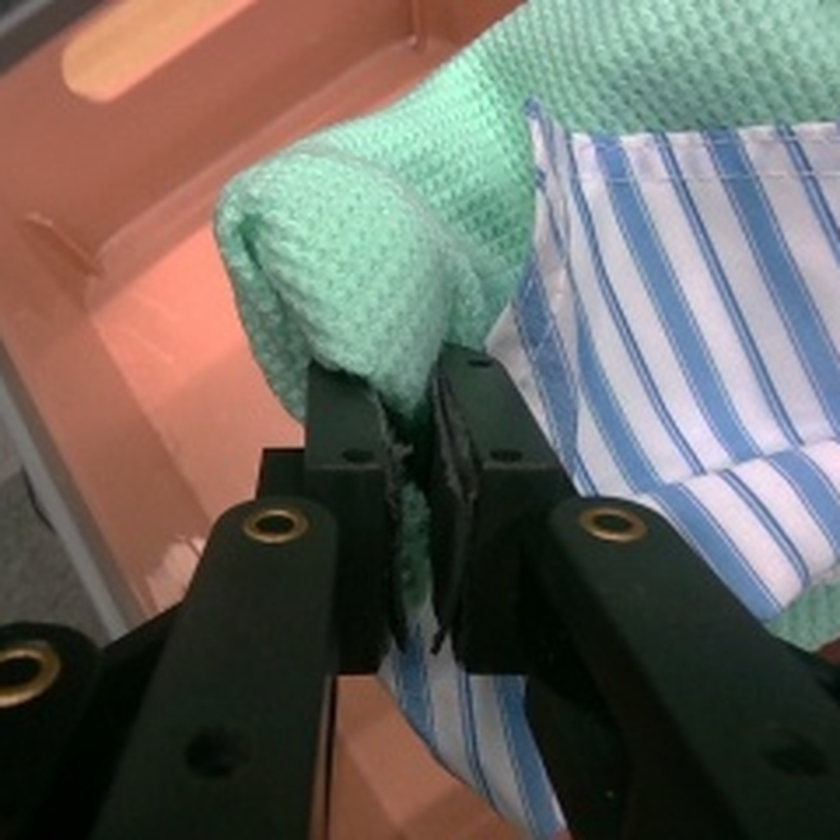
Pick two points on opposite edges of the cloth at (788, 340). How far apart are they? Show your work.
Real size ≈ 6.5 cm
Opposite edges: (783, 607), (792, 128)
Apparent size = √((792 − 783)² + (607 − 128)²) = 479 px
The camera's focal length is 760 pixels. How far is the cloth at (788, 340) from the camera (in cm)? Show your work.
Distance from the camera = focal length × real size / apparent size = 760 × 6.5 / 479 = 10.3 cm
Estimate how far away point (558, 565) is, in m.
0.072
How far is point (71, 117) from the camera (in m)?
0.246
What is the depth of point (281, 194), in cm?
10.1
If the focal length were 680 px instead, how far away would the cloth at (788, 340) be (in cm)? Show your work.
Distance from the camera = focal length × real size / apparent size = 680 × 6.5 / 479 = 9.2 cm
